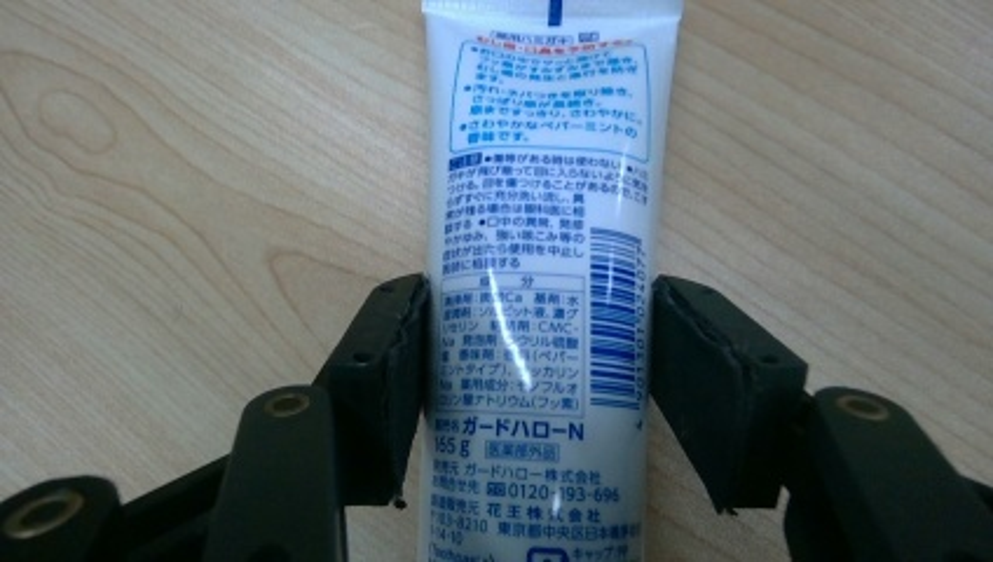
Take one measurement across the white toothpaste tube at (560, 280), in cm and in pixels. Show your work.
True size ≈ 3.7 cm
Edges: (430, 280), (655, 281)
Size in pixels = √((655 - 430)² + (281 - 280)²) = 225 px
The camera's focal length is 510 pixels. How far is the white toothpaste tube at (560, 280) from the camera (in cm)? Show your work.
Depth = focal length · true size / size in pixels = 510 · 3.7 / 225 = 8.4 cm
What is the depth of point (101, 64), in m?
0.134
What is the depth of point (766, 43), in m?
0.125
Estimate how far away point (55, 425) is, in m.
0.121
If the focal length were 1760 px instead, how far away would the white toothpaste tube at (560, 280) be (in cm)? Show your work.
Depth = focal length · true size / size in pixels = 1760 · 3.7 / 225 = 28.9 cm
